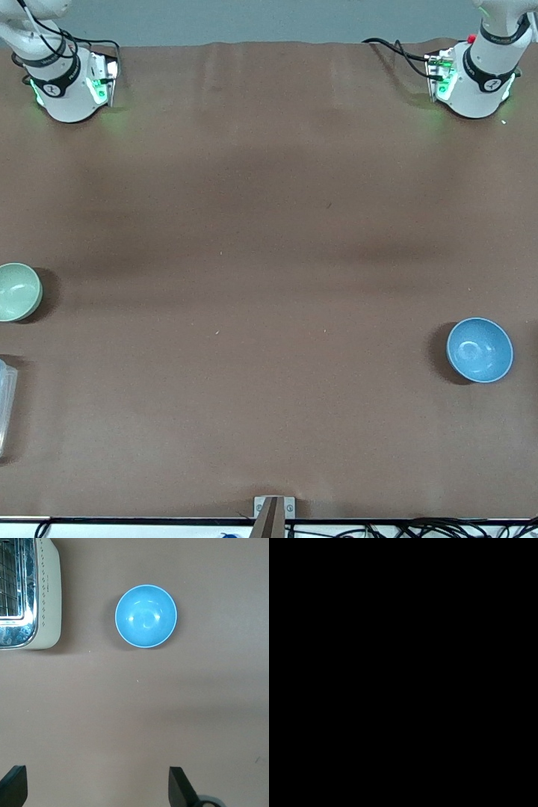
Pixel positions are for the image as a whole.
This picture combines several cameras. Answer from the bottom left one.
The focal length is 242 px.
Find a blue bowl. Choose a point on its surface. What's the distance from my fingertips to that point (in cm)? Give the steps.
Where the fingertips would meet: pixel (97, 781), depth ≈ 16.4 cm
Blue bowl: pixel (145, 616), depth ≈ 56.3 cm
Ahead = object depth - fingertip depth = 56.3 - 16.4 = 39.9 cm
Right of the fingertips ≈ 8.8 cm
Down from the fingertips ≈ -23.5 cm
Total distance = √(ahead² + right² + down²) = √(39.9² + 8.8² + (-23.5)²) = 47.1 cm
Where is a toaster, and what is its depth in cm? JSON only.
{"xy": [5, 591], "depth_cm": 43.9}
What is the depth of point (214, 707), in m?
0.604
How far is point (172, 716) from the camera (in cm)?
61.4
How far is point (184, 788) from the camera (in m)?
0.121
